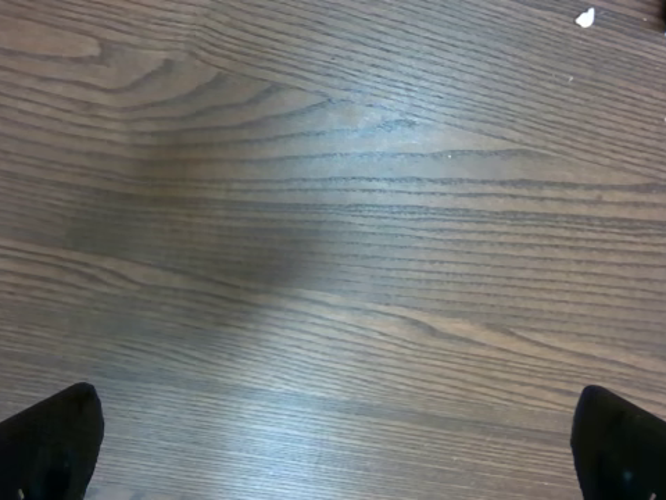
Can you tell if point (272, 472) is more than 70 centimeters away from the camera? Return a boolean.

false

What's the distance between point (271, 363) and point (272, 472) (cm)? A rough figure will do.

8

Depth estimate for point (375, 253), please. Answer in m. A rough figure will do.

0.29

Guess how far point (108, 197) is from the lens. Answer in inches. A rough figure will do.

10

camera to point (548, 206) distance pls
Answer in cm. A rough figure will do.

30

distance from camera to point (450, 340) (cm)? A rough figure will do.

31

